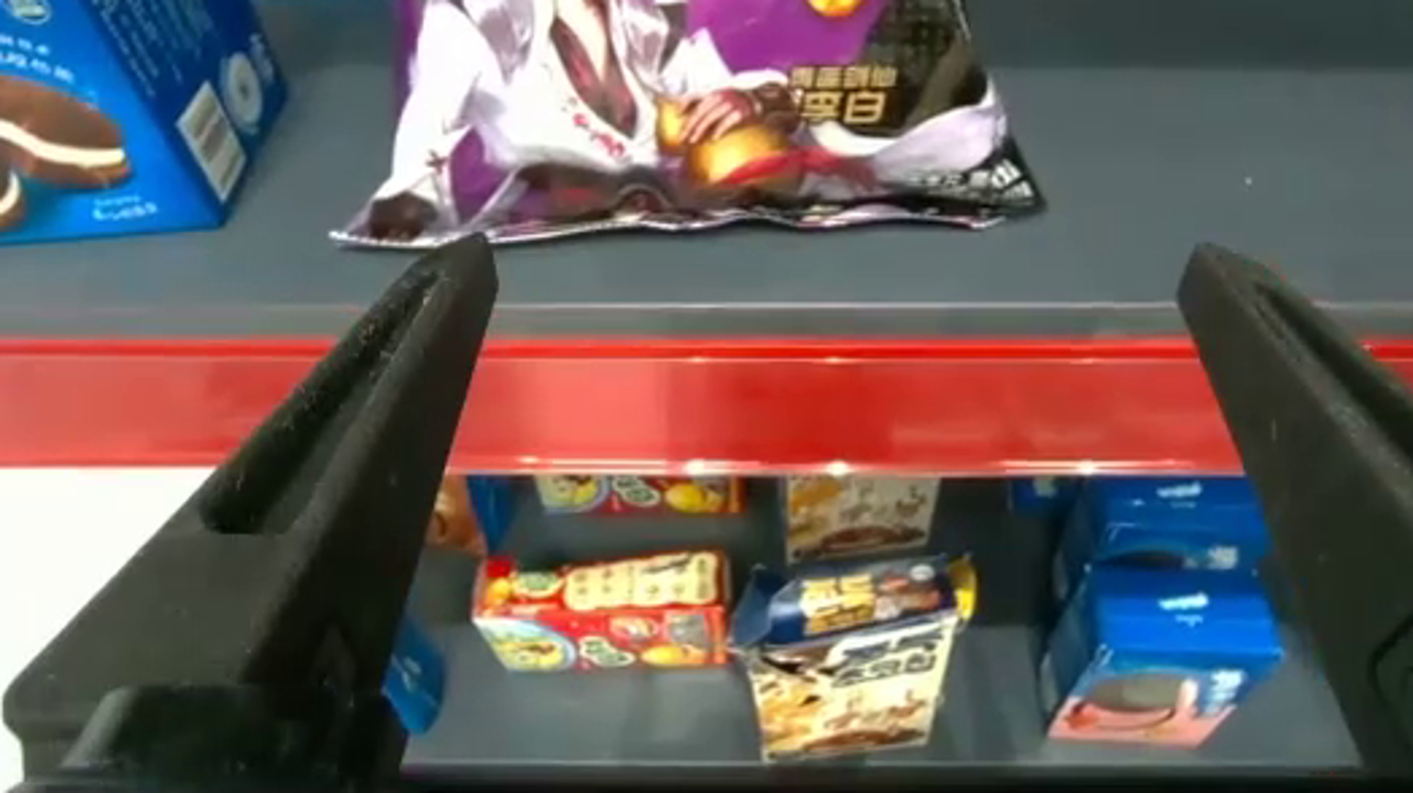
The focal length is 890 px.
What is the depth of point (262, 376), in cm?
23.6
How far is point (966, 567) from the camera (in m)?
0.452
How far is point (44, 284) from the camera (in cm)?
24.5
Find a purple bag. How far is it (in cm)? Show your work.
Location: (645, 93)
Edge pixels: (403, 35), (966, 35)
Apparent size = 966 - 403 = 563 px
Real size: about 14.1 cm
Distance = focal length * real size / apparent size = 890 * 14.1 / 563 = 22.3 cm
